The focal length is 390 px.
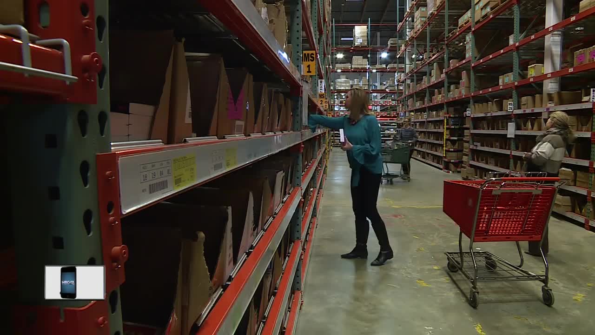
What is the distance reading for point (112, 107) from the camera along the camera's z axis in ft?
2.15

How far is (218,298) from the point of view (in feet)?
3.33

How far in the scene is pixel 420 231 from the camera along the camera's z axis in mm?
4703

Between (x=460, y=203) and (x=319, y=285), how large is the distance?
4.21ft

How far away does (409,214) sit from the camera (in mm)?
5559

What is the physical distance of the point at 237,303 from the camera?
3.27 ft

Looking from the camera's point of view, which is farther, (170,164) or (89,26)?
(170,164)

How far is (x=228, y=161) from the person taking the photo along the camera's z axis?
937 mm

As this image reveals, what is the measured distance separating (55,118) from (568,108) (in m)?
5.87

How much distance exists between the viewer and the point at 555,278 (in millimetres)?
3234

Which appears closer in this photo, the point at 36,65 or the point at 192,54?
the point at 36,65

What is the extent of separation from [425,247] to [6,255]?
402cm

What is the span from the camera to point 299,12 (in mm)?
2318

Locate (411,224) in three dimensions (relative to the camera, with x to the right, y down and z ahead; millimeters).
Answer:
(1479, 735, 5055)

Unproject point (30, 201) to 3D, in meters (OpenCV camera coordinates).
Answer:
(-0.28, 0.04, 0.41)

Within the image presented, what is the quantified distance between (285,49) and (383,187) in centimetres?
625

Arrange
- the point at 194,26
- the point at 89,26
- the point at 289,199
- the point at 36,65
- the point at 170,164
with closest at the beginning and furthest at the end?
the point at 36,65 < the point at 89,26 < the point at 170,164 < the point at 194,26 < the point at 289,199

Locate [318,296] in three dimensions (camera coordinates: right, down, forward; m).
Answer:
(0.15, 0.96, 2.91)

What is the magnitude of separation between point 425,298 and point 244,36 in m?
2.43

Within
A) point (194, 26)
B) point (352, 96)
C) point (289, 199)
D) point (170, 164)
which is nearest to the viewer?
point (170, 164)

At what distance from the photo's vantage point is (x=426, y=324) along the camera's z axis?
2498 millimetres

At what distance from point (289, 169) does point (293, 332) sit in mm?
973

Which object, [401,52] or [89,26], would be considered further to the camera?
[401,52]
